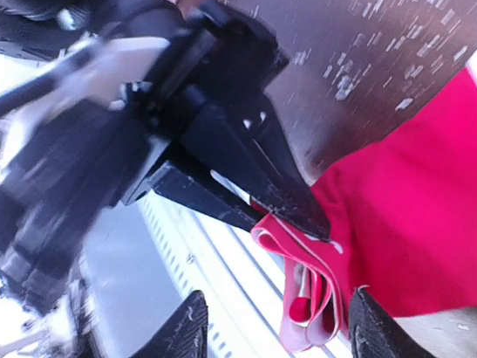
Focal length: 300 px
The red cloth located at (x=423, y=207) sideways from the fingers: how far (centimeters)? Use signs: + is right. +7.1
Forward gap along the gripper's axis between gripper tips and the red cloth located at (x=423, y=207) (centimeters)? 4.4
